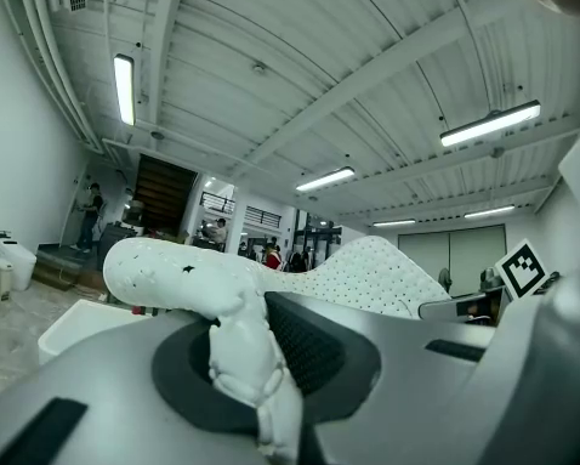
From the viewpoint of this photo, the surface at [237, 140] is 2.53 m away.
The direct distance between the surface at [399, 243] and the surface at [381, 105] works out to 5.76 m.
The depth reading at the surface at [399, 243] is 6.32 m.
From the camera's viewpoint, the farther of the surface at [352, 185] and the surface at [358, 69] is the surface at [352, 185].
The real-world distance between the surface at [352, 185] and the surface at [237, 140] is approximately 2.35 m.
